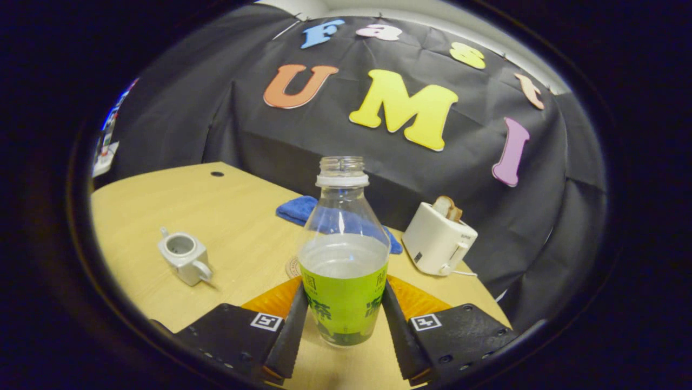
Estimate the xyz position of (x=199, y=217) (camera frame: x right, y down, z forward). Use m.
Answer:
(-0.305, 0.014, 0.290)

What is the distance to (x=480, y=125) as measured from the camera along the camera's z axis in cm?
43.1

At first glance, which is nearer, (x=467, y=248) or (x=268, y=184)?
(x=467, y=248)

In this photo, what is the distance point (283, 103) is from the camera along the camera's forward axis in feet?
1.947

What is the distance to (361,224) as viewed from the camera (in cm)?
10.3

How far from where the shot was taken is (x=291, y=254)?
310 mm

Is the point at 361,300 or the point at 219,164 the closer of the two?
the point at 361,300

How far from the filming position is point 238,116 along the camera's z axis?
590 mm

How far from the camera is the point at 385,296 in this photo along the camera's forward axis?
11.4cm

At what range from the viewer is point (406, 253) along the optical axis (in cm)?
48.8

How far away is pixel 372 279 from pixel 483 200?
644 mm

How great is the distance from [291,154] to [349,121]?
267mm

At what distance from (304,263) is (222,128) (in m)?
0.864

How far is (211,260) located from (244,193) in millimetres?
332

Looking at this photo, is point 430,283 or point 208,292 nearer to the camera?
point 208,292

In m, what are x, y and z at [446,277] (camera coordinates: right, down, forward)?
(0.287, 0.205, 0.399)

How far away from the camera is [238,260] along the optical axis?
23.9 centimetres

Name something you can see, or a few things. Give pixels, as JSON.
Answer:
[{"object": "small white open teapot", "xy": [184, 255]}]
